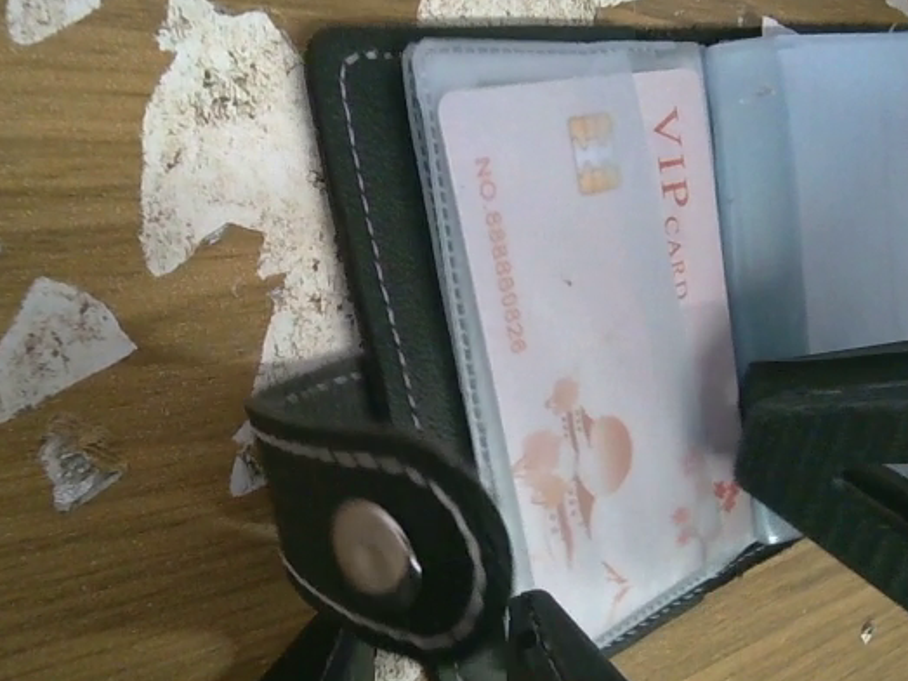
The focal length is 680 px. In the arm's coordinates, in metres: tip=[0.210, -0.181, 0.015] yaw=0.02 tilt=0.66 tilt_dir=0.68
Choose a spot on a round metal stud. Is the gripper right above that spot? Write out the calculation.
Round metal stud: pixel (374, 553)
Spot straight below the gripper: (410, 615)
Gap right in the image ≈ -0.021 m
Gap up in the image ≈ 0.020 m
Image right, in the arm's axes = (cos(yaw), sin(yaw)) = (cos(0.02), sin(0.02)) = (1.000, 0.020)
Image up, in the arm's axes = (-sin(yaw), cos(yaw)) = (-0.020, 1.000)
Move = gap right × image right + gap up × image up = -0.021 × (1.000, 0.020) + 0.020 × (-0.020, 1.000) = (-0.021, 0.020) m
Goal = tip + move = (0.210, -0.181) + (-0.021, 0.020) = (0.189, -0.161) m
Distance to move = √((-0.021)² + 0.020²) = 0.029 m
Lined up (within 0.02 m)? 0.029 ≥ 0.02, so no
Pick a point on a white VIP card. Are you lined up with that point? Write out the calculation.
White VIP card: pixel (589, 350)
Spot straight below the gripper: (410, 615)
Gap right in the image ≈ 0.026 m
Gap up in the image ≈ 0.039 m
Image right, in the arm's axes = (cos(yaw), sin(yaw)) = (cos(0.02), sin(0.02)) = (1.000, 0.020)
Image up, in the arm's axes = (-sin(yaw), cos(yaw)) = (-0.020, 1.000)
Move = gap right × image right + gap up × image up = 0.026 × (1.000, 0.020) + 0.039 × (-0.020, 1.000) = (0.025, 0.040) m
Goal = tip + move = (0.210, -0.181) + (0.025, 0.040) = (0.235, -0.141) m
Distance to move = √(0.025² + 0.040²) = 0.047 m
Lined up (within 0.02 m)? 0.047 ≥ 0.02, so no
